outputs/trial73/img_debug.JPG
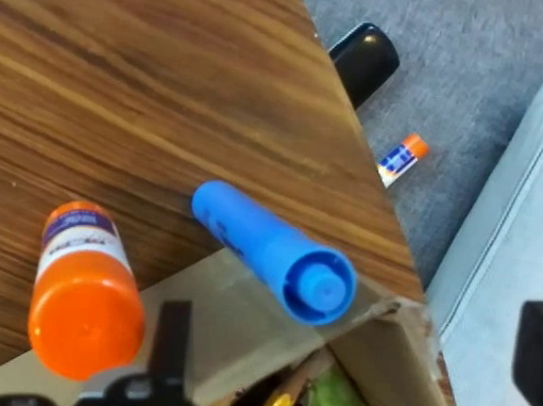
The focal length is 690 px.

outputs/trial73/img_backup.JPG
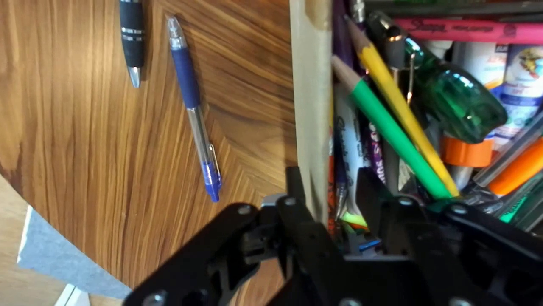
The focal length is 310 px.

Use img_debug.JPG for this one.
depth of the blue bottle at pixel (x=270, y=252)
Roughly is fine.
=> 17 cm.
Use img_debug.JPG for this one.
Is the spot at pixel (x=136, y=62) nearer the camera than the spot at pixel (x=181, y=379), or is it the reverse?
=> I'd say the spot at pixel (x=181, y=379).
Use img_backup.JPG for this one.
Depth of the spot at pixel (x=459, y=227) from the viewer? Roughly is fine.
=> Somewhere near 11 cm.
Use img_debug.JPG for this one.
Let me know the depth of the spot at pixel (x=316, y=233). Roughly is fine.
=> It's 28 cm away.
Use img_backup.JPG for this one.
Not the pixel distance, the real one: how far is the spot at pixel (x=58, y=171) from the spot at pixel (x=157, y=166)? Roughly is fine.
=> I'd say 8 cm.
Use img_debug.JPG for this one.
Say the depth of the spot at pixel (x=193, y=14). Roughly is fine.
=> 25 cm from the camera.
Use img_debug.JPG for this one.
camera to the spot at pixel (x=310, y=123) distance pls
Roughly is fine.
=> That's 27 cm.
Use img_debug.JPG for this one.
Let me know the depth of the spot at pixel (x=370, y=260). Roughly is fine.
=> Roughly 28 cm.
